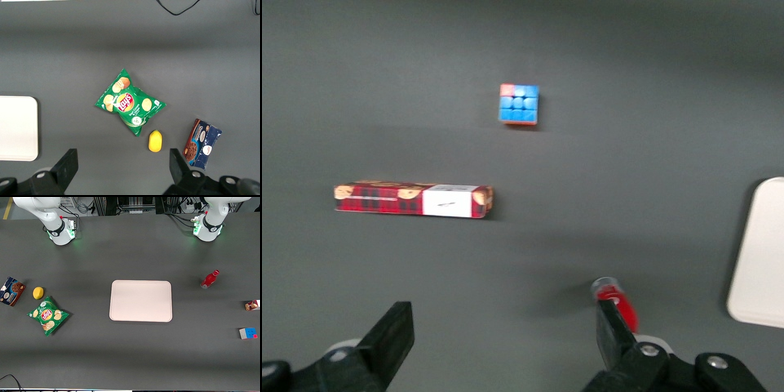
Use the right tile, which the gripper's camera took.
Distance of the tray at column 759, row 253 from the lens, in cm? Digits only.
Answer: 55.8
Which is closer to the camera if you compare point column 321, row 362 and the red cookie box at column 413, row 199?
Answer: point column 321, row 362
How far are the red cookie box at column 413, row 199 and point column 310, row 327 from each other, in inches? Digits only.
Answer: 15.0
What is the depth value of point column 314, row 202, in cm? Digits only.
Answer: 58.0
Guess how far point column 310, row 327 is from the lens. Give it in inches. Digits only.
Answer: 24.4
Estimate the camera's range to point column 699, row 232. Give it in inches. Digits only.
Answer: 22.1
